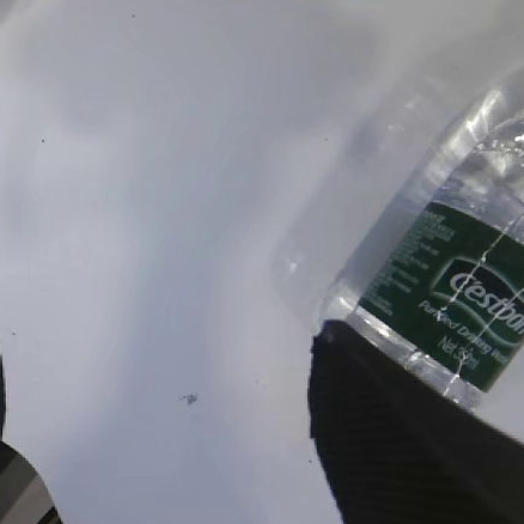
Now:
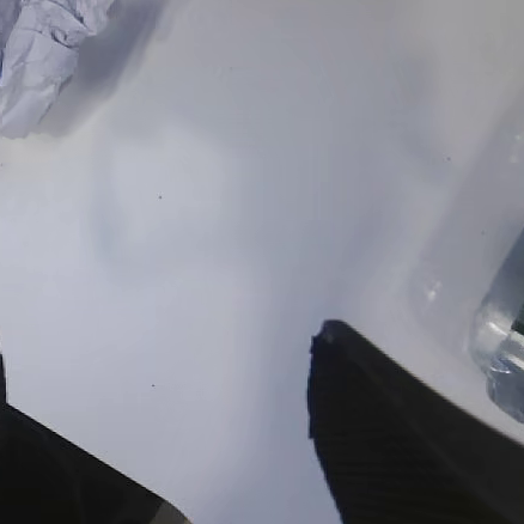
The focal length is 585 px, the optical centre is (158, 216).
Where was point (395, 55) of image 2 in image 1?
[291, 31]
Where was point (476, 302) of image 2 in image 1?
[331, 276]
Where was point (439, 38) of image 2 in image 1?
[333, 22]
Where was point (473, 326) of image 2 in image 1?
[325, 298]
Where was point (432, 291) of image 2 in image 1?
[293, 264]
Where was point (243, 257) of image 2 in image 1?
[121, 213]
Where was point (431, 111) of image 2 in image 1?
[315, 92]
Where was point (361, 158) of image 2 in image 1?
[247, 128]
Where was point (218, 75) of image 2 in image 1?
[117, 22]
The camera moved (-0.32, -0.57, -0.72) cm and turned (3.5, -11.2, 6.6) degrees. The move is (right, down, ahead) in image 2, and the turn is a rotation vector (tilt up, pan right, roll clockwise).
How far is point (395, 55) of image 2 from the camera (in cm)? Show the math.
In image 1: (291, 31)
Lens distortion: small
Without the rotation = (291, 31) rotated by (-3.5, 11.2, -6.6) degrees = (393, 38)
Disparity in y = 38 − 55 = -17 px
Pixels from centre = 38 − 216 = -178 px
Depth = (focal length × move down − pixels from centre × move ahead) ÷ disparity = (585 × (-0.57) − (-178) × (-0.72)) ÷ (-17) = (-333.45 − 128.16) ÷ (-17) = -461.61 ÷ (-17) = 27.2 cm
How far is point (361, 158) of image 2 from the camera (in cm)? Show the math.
In image 1: (247, 128)
Lens distortion: small
Without the rotation = (247, 128) rotated by (-3.5, 11.2, -6.6) degrees = (358, 144)
Disparity in y = 144 − 158 = -14 px
Pixels from centre = 144 − 216 = -72 px
Depth = (focal length × move down − pixels from centre × move ahead) ÷ disparity = (585 × (-0.57) − (-72) × (-0.72)) ÷ (-14) = (-333.45 − 51.84) ÷ (-14) = -385.29 ÷ (-14) = 27.5 cm
